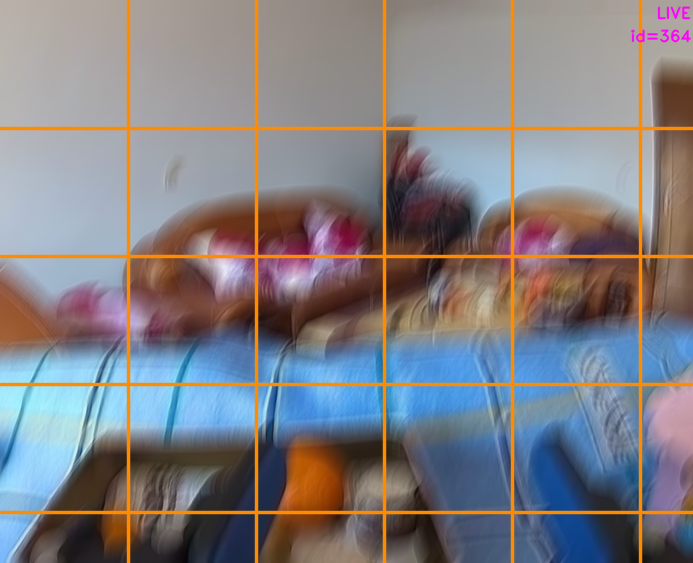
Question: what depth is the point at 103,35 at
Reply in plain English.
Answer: Somewhere near 6.9 ft.

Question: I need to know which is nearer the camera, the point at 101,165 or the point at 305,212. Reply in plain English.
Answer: The nearer one is the point at 101,165.

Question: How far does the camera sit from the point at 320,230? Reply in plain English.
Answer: Somewhere near 10.3 ft.

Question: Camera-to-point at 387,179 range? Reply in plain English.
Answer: About 14.1 ft.

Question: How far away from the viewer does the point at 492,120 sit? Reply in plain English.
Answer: Roughly 13.1 ft from the viewpoint.

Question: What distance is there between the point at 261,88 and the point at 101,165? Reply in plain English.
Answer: I'd say 4.6 ft.

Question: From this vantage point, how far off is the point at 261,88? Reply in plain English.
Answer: I'd estimate 10.3 ft.

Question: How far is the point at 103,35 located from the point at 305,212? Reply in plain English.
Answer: It's about 6.2 ft.

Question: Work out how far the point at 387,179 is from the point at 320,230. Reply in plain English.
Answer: Roughly 4.7 ft.

